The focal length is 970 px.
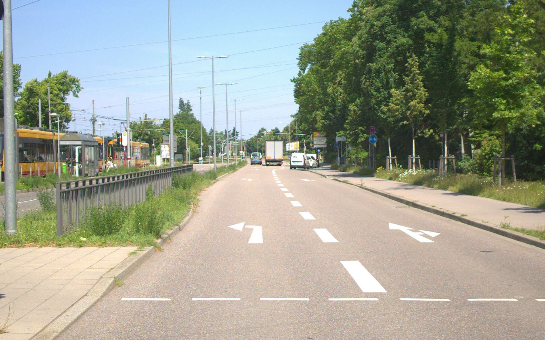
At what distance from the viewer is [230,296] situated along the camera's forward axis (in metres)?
10.2

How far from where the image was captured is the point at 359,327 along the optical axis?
27.9 feet

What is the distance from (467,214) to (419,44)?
37.5m

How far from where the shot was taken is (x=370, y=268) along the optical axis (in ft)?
41.9

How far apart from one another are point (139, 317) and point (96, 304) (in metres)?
0.67

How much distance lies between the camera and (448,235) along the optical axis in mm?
17977

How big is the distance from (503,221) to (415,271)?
8383mm

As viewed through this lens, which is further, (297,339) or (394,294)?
(394,294)

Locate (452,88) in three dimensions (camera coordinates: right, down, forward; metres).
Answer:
(7.63, -3.26, 40.90)

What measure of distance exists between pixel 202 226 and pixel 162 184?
9.18 metres

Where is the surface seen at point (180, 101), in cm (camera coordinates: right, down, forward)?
(-388, -276, 4175)

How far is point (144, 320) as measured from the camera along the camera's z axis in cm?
872

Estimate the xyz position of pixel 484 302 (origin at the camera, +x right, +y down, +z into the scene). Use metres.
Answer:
(2.19, 1.39, 10.00)

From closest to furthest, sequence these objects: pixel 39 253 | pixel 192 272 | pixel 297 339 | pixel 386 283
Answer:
pixel 297 339 → pixel 386 283 → pixel 192 272 → pixel 39 253

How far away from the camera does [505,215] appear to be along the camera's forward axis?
21992 mm

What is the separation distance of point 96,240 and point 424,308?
7024 millimetres

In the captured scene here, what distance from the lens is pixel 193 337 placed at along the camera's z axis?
801cm

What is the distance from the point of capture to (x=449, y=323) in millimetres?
8659

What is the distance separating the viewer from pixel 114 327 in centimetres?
845

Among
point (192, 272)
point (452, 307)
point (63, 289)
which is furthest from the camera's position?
point (192, 272)

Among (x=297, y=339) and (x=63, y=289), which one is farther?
(x=63, y=289)

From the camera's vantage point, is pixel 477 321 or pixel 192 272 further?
pixel 192 272

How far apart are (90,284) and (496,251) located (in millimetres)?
7160
